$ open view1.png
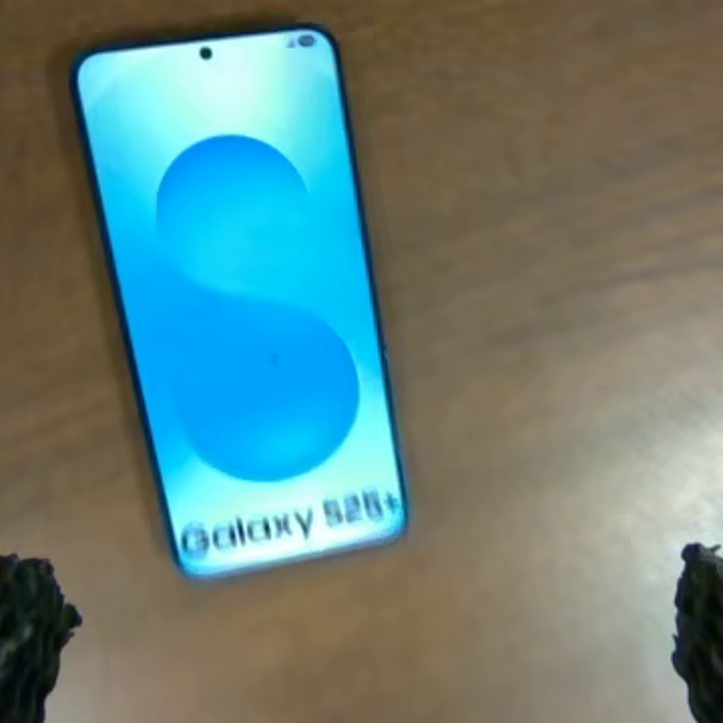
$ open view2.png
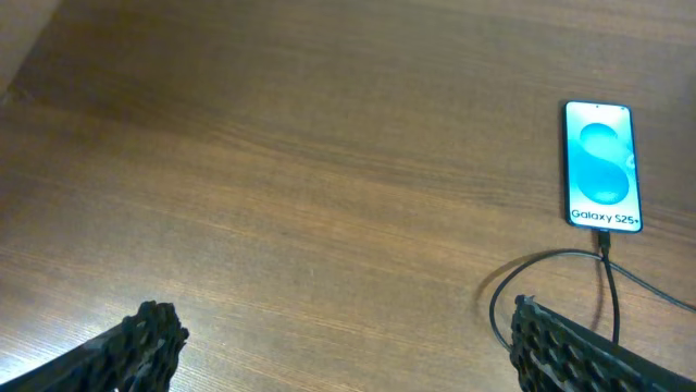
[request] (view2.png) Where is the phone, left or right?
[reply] right
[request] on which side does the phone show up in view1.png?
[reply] left
